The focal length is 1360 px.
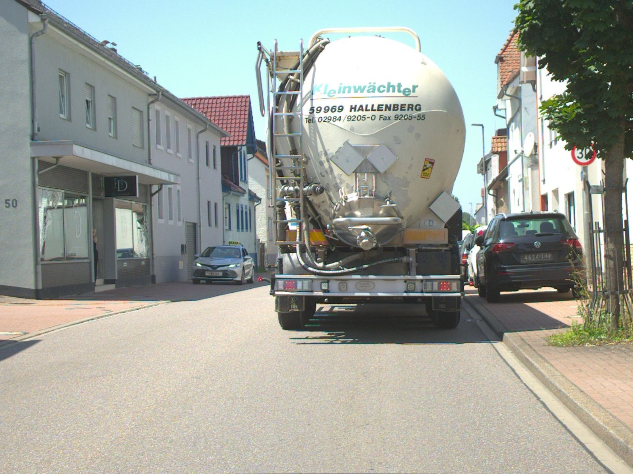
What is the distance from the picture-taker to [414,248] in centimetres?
1658

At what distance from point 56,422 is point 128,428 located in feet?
2.72

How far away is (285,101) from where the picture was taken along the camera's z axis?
16.3 meters

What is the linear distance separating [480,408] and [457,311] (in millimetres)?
7370

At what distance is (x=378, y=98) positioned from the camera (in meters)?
16.1

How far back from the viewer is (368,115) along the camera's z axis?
16.0 metres

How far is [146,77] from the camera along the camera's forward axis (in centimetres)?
4299

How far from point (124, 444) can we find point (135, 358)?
638cm

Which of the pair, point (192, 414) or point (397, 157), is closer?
point (192, 414)

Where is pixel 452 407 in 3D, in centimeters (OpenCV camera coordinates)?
(109, 136, 1085)

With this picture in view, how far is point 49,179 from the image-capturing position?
32.1 meters

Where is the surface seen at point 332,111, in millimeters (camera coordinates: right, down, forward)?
(191, -1482, 16123)

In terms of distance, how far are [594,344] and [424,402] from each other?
12.5 feet

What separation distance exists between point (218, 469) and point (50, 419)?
9.35 ft

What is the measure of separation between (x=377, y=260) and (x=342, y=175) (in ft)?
3.81

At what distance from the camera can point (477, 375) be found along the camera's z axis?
13027mm

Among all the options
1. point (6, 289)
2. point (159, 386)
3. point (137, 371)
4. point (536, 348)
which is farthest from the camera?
point (6, 289)

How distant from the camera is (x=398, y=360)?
14.5 metres

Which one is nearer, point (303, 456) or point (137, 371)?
point (303, 456)

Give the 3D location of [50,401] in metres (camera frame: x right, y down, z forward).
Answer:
(-2.30, 1.41, 11.74)

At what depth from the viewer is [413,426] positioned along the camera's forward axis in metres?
9.82

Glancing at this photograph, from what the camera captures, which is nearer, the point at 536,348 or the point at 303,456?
the point at 303,456

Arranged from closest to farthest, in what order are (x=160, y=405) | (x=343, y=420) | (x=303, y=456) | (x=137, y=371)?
(x=303, y=456) < (x=343, y=420) < (x=160, y=405) < (x=137, y=371)
